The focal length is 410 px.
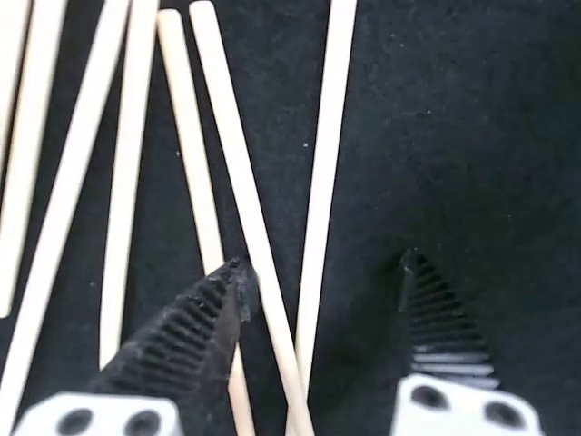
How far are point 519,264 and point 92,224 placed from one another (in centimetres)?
12.6

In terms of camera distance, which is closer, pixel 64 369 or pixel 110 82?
pixel 110 82

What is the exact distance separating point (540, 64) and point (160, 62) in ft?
0.323

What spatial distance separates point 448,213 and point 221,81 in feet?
0.241

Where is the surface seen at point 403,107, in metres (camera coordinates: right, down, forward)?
(0.031, -0.028, 0.110)

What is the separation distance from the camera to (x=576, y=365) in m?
0.143

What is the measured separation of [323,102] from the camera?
0.106 m

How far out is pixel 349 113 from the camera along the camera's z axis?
10.9cm

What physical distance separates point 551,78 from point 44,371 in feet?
0.547

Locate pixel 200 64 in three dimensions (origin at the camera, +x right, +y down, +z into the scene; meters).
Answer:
(-0.021, -0.037, 0.103)

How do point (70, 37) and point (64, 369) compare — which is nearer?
point (70, 37)

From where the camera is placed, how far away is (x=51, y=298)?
0.117 m

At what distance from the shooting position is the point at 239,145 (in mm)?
108

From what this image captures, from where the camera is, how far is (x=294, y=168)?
112 millimetres

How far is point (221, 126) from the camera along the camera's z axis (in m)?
0.106

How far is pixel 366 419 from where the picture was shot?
0.142 m

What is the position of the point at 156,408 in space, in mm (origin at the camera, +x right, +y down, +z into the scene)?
(-23, 35, 74)

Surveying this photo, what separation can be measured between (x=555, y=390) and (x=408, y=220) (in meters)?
0.089

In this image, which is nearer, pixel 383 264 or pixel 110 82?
pixel 110 82

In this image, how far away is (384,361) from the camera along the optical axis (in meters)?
0.135

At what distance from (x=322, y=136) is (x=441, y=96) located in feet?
0.109
